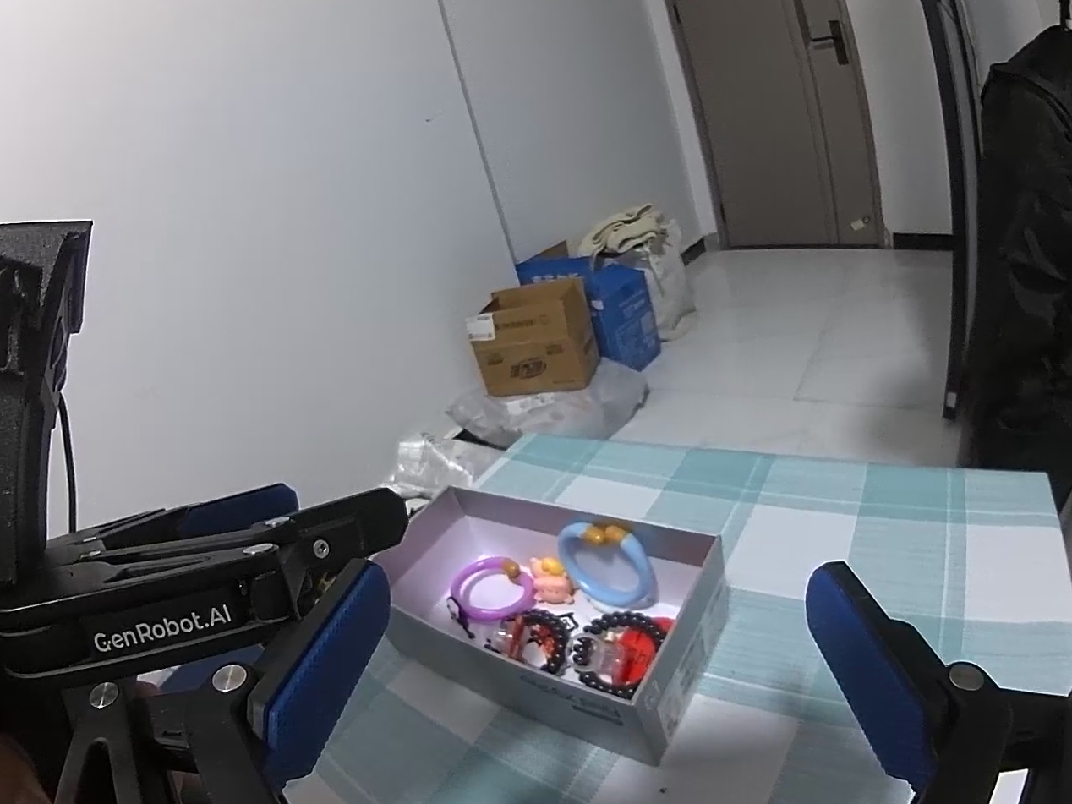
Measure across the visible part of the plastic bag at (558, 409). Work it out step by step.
Physical size ≈ 45.5 cm
Edge pixels: (468, 430), (647, 389)
Apparent size = √((647 − 468)² + (430 − 389)²) = 184 px
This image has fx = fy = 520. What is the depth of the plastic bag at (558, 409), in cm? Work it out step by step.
Distance from the camera = focal length × physical size / apparent size = 520 × 45.5 / 184 = 128.6 cm
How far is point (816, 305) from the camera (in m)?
1.666
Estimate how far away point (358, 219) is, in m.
0.988
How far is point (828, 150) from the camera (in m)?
1.989
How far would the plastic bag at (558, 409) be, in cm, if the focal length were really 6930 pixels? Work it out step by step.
Distance from the camera = focal length × physical size / apparent size = 6930 × 45.5 / 184 = 1713.7 cm
